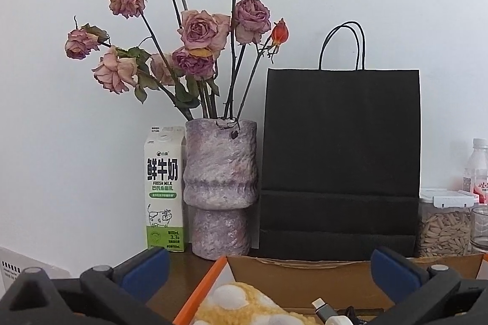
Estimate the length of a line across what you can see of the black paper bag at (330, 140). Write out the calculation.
True span ~ 24.6 cm
Edge pixels: (264, 138), (419, 144)
Apparent span = sqrt((419 - 264)**2 + (144 - 138)**2) = 155 px
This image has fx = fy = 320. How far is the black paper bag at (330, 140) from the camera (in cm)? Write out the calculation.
Depth = focal length * true span / apparent span = 320 * 24.6 / 155 = 50.8 cm
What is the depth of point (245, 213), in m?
0.538
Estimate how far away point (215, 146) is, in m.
0.498
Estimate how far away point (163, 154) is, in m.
0.545
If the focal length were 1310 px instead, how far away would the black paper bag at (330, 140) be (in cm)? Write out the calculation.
Depth = focal length * true span / apparent span = 1310 * 24.6 / 155 = 207.9 cm
